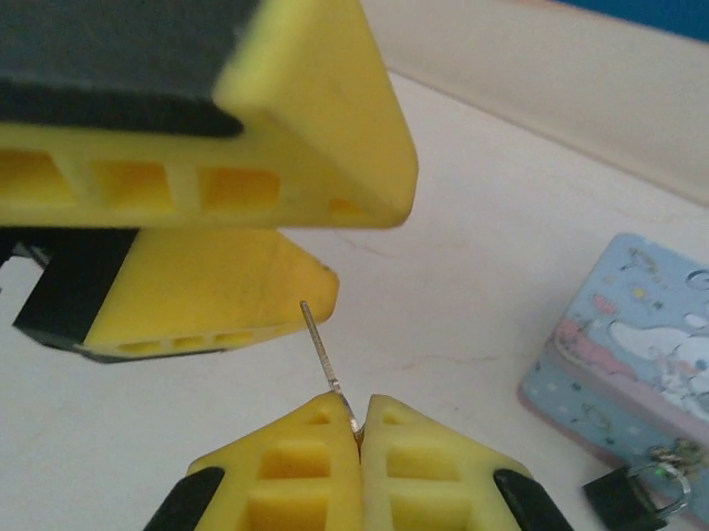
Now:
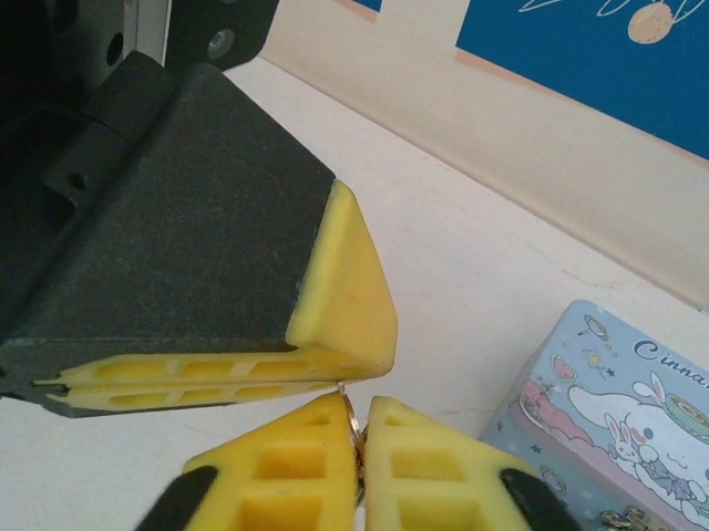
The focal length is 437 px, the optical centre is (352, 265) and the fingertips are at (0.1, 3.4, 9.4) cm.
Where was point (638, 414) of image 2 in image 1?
[689, 346]
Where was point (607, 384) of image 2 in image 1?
[654, 317]
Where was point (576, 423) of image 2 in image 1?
[618, 357]
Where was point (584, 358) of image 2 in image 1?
[628, 293]
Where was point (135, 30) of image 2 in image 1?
out of view
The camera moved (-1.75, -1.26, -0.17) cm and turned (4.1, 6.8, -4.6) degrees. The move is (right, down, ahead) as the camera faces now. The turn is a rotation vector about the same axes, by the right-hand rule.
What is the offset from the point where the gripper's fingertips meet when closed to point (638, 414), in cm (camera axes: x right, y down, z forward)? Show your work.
In image 1: (689, 346)
Lens distortion: small
With the camera's turn undone = (689, 346) rotated by (-4.1, -6.8, 4.6) degrees = (610, 395)
Parallax in x = 610 − 638 = -28 px
Pixels from centre = 610 − 352 = 258 px
Depth = (focal length × move right − pixels from centre × move ahead) ÷ parallax = (437 × (-1.75) − 258 × (-0.17)) ÷ (-28) = (-764.75 − (-43.86)) ÷ (-28) = -720.89 ÷ (-28) = 25.7 cm
Right of the camera ≈ 17.0 cm
Down from the camera ≈ 8.9 cm
From the fingertips = (right, down, depth) − fingertips = (17.0, 8.9, 25.7) − (0.1, 3.4, 9.4) = (16.9, 5.5, 16.3) cm
Between the fingers? no
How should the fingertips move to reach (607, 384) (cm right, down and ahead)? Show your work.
In image 1: (654, 317)
Lens distortion: small
With the camera's turn undone = (654, 317) rotated by (-4.1, -6.8, 4.6) degrees = (580, 365)
Parallax in x = 580 − 607 = -27 px
Pixels from centre = 580 − 352 = 228 px
Depth = (focal length × move right − pixels from centre × move ahead) ÷ parallax = (437 × (-1.75) − 228 × (-0.17)) ÷ (-27) = (-764.75 − (-38.76)) ÷ (-27) = -725.99 ÷ (-27) = 26.9 cm
Right of the camera ≈ 15.9 cm
Down from the camera ≈ 7.4 cm
From the fingertips = (right, down, depth) − fingertips = (15.9, 7.4, 26.9) − (0.1, 3.4, 9.4) = (15.8, 4.0, 17.5) cm
Between the fingers? no
